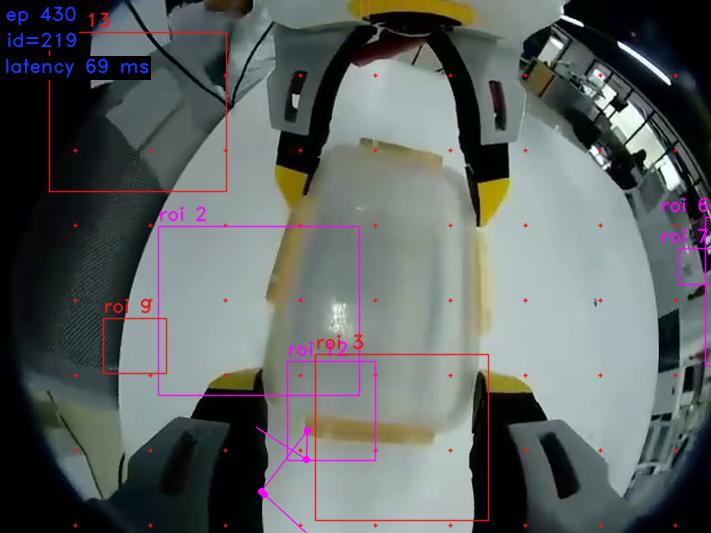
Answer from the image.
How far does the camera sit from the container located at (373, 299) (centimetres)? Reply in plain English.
The container located at (373, 299) is at a depth of 13.5 cm.
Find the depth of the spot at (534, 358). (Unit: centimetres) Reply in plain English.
The spot at (534, 358) lies at roughly 18.4 cm from the camera.
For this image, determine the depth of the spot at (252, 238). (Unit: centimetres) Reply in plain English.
Looking through the camera, the spot at (252, 238) is about 19.1 cm away.
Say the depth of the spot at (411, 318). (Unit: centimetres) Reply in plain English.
The photo places the spot at (411, 318) at a depth of 13.3 cm.
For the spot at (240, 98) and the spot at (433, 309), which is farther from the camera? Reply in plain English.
Of the pair the spot at (240, 98) and the spot at (433, 309), the one farther out is the spot at (240, 98).
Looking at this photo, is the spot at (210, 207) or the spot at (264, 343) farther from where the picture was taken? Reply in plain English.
Of the spot at (210, 207) and the spot at (264, 343), the more remote from the camera is the spot at (210, 207).
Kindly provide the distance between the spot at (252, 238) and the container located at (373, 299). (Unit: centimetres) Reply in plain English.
The container located at (373, 299) lies at a distance from the spot at (252, 238) of about 12.6 cm.
